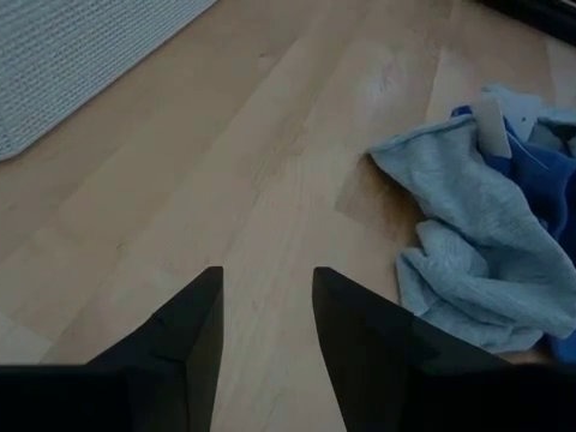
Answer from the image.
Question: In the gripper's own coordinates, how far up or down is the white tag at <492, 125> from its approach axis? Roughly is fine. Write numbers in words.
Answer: three centimetres up

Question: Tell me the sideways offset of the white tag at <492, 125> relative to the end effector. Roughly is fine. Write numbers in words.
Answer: fourteen centimetres right

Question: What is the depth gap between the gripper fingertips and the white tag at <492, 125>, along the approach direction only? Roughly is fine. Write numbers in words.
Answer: fourteen centimetres

